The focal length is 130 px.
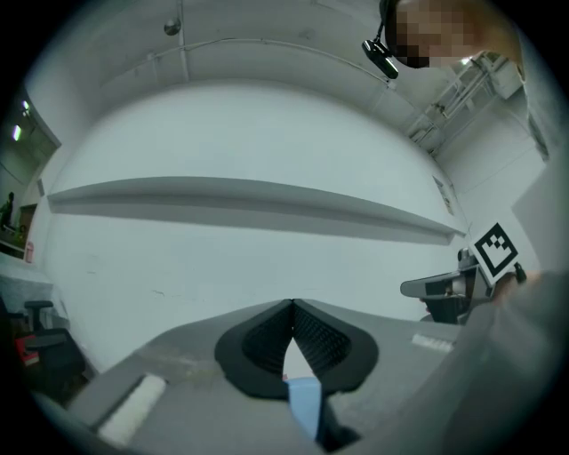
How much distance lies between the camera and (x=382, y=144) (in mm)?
976

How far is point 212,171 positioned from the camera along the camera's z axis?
50.0 cm

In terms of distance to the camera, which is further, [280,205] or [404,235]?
[404,235]

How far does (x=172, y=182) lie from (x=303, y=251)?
0.71 meters

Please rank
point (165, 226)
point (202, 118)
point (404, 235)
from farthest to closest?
point (404, 235) > point (202, 118) > point (165, 226)

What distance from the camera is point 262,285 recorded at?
1.797 ft

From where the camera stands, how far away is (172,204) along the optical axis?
1.883 feet

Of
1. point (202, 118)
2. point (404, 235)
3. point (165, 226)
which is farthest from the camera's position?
point (404, 235)

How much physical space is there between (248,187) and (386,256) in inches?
35.31

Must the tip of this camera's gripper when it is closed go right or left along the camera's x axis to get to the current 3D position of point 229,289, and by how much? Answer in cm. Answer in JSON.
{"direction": "left", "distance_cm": 25.3}

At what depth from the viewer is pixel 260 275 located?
56.3 centimetres

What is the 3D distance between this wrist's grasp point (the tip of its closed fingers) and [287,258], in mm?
509

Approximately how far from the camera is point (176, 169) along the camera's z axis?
47.1cm

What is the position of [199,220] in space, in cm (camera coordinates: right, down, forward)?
(-42.9, -4.3, 58.3)

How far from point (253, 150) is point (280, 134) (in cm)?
22.1

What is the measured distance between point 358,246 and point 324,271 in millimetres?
270

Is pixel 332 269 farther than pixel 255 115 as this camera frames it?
No

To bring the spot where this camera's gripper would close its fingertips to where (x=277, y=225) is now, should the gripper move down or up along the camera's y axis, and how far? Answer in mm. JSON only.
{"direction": "up", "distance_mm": 75}

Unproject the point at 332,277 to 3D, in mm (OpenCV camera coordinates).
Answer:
(223, 239, 623)

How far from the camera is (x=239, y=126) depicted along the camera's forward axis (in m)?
0.64

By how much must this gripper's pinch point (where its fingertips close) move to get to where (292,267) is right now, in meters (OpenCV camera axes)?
(0.012, 0.123, 0.491)

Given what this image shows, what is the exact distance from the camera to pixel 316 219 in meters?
0.72

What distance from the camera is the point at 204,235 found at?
0.56 m

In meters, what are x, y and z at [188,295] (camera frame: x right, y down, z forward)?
(-0.423, 0.283, 0.463)

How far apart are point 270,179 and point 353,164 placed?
0.53m

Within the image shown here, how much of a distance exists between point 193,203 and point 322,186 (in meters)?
0.65

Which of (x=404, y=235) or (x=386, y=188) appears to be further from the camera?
(x=404, y=235)
